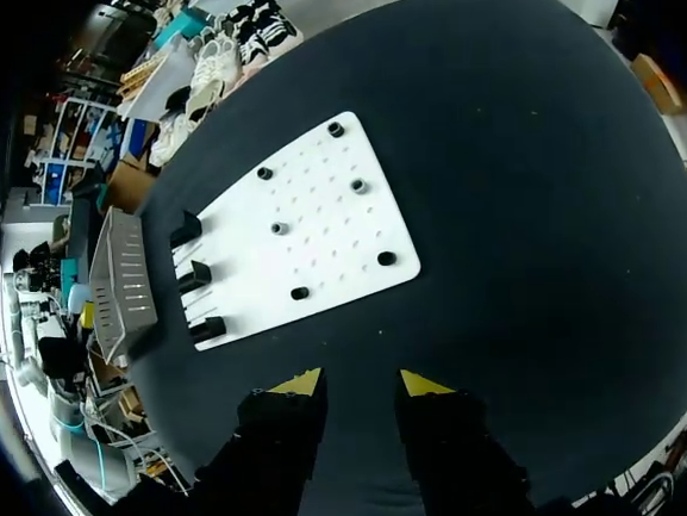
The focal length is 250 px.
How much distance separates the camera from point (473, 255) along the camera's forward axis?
0.170 metres

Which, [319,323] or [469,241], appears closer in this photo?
[469,241]

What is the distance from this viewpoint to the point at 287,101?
0.787 feet

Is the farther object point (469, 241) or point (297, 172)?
point (297, 172)

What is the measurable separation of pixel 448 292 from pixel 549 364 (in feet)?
0.367

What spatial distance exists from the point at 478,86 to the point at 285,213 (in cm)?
21.5

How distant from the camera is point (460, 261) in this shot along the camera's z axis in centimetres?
17.3

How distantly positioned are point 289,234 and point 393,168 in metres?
0.105

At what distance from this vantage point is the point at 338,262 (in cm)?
20.2

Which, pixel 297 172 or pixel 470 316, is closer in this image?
pixel 470 316

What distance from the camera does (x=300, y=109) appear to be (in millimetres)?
232

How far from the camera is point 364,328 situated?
202 mm

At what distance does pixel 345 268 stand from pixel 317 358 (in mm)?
90

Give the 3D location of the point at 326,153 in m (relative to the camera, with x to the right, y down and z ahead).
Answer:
(-0.016, -0.093, 0.208)

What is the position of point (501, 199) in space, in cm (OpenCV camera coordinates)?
(11.9, -4.7, 16.0)

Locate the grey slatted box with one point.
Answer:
[124, 281]

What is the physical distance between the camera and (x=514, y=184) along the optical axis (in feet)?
0.511

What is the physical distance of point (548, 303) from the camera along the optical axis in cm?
14.4

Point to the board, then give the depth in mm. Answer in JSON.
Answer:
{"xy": [298, 228], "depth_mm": 217}
